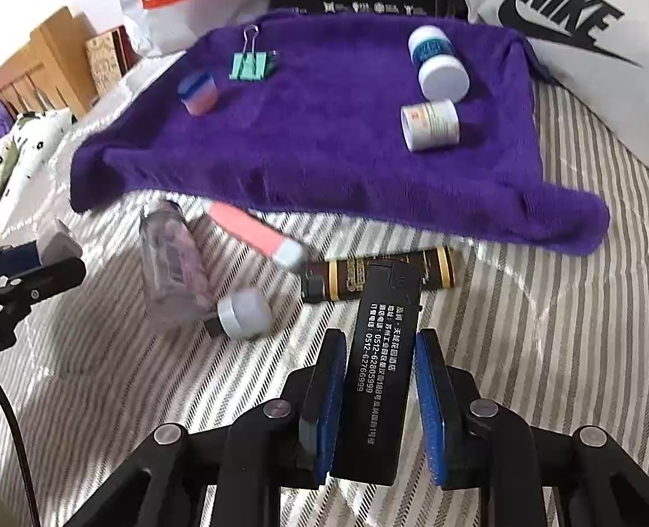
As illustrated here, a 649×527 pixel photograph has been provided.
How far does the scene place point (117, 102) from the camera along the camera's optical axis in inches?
15.00

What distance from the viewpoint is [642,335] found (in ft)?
0.43

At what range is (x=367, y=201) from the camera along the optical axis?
7.25 inches

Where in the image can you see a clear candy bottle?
(173, 266)

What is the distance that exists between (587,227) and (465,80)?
0.447 ft

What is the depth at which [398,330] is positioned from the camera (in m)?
0.12

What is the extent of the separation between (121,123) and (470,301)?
12.26 inches

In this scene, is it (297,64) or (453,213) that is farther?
(297,64)

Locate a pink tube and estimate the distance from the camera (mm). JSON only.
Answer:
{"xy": [256, 234], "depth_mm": 202}

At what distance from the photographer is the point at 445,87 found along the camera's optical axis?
0.22 metres

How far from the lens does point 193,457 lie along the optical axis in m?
0.07

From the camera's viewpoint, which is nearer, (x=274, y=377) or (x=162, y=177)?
(x=274, y=377)

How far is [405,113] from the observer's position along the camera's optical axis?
201mm

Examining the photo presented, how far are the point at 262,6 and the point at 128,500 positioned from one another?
50.0 cm

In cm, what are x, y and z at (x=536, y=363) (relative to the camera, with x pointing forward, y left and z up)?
(14.3, -9.7, -4.8)

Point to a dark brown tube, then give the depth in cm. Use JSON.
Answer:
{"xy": [432, 269], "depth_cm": 17.0}

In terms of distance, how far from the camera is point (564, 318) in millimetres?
149

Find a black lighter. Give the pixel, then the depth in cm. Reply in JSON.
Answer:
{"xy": [382, 360], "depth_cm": 11.4}

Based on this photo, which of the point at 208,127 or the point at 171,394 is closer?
the point at 171,394

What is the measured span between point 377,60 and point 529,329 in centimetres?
25.8

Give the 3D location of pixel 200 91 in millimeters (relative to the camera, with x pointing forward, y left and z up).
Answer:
(276, 113, 146)
